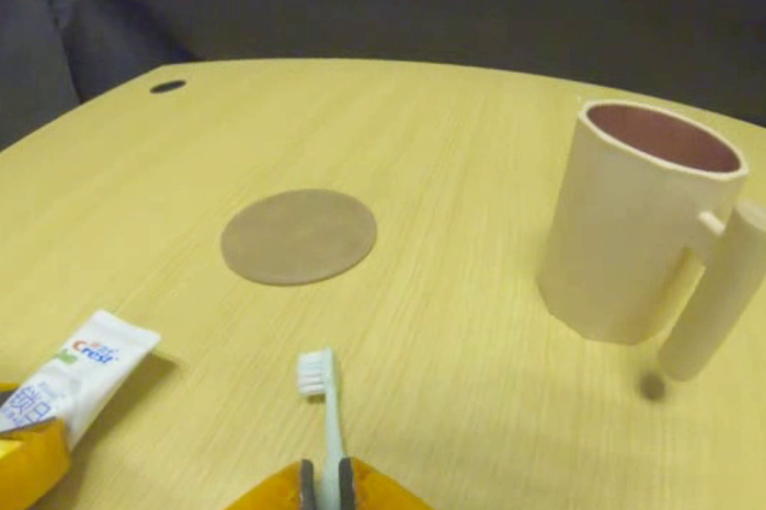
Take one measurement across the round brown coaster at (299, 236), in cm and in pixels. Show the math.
True size ≈ 9.1 cm
Edges: (224, 256), (374, 218)
Size in pixels = √((374 − 224)² + (256 − 218)²) = 155 px
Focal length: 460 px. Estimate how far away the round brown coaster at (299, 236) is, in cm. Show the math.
Distance = focal length × true size / size in pixels = 460 × 9.1 / 155 = 27.0 cm
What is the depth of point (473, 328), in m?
0.197
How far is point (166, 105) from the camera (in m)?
0.508
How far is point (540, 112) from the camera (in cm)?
39.9
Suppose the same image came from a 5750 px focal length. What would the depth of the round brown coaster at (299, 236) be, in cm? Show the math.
Distance = focal length × true size / size in pixels = 5750 × 9.1 / 155 = 337.6 cm
